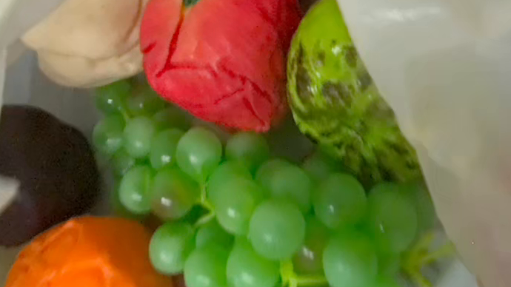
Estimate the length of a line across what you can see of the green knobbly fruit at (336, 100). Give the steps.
Real span ~ 6.1 cm
Opposite edges: (298, 26), (378, 182)
Apparent span = sqrt((378 - 298)**2 + (182 - 26)**2) = 175 px
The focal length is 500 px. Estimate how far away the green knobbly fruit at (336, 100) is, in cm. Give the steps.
Distance = focal length * real span / apparent span = 500 * 6.1 / 175 = 17.4 cm
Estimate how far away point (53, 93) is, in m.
0.261
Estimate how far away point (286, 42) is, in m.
0.189
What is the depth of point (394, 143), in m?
0.175
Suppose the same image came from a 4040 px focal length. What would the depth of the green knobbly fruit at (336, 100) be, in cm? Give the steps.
Distance = focal length * real span / apparent span = 4040 * 6.1 / 175 = 140.8 cm
